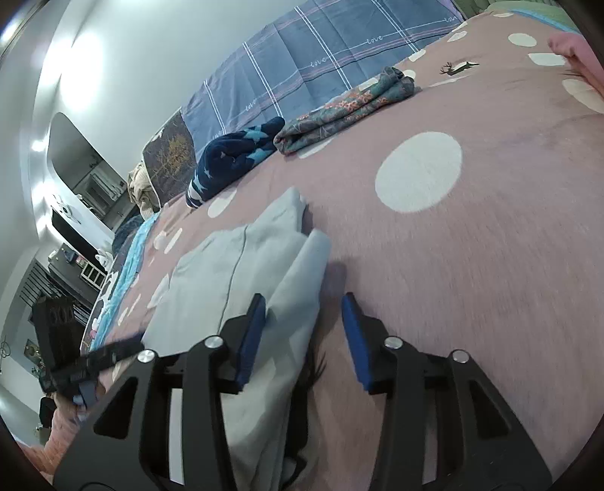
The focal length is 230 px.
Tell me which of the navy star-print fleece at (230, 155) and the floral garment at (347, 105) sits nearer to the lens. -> That would be the floral garment.
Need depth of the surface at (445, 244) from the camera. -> About 9.6 cm.
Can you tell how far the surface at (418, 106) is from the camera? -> Its depth is about 18.2 cm.
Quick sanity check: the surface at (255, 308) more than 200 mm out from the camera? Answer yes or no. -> no
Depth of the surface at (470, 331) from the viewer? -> Roughly 6.8 cm from the viewpoint.
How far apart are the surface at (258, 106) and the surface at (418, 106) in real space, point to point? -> Straight line: 88.1 cm.
